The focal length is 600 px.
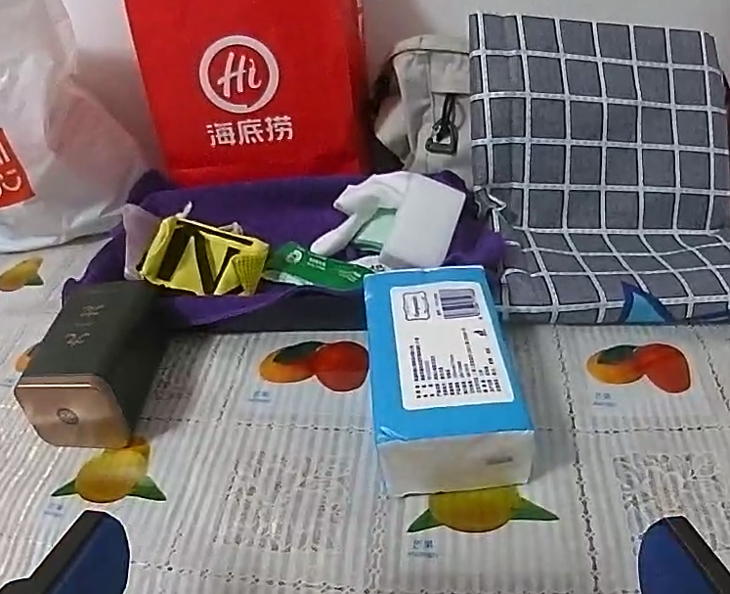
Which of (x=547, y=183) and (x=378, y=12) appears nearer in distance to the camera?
(x=547, y=183)

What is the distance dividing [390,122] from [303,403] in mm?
345

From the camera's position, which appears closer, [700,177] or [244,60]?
[700,177]

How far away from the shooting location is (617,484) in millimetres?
339

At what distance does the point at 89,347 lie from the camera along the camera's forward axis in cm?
39.3

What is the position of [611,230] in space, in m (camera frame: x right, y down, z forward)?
(0.238, -0.067, 0.548)

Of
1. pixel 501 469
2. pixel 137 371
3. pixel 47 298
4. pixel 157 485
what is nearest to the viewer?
pixel 501 469

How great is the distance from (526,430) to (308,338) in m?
0.21

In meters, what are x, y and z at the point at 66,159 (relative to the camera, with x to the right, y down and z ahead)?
(-0.314, -0.149, 0.571)

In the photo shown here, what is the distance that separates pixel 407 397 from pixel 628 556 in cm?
16.1

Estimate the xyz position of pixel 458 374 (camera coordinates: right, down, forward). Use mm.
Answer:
(55, 45, 351)

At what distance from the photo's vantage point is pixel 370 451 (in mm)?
386

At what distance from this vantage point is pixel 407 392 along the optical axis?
0.34 metres

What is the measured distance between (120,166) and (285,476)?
0.44 meters

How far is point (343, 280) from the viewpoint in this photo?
0.50 metres

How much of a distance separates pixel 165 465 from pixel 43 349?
12.7 cm

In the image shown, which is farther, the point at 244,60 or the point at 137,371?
the point at 244,60

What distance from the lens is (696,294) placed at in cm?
44.2

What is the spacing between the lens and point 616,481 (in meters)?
0.34

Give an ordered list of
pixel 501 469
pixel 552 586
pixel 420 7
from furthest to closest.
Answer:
pixel 420 7 → pixel 501 469 → pixel 552 586

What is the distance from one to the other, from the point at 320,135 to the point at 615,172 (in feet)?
0.99

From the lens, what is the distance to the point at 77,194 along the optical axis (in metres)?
0.60

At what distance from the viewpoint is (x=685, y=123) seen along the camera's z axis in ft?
1.72
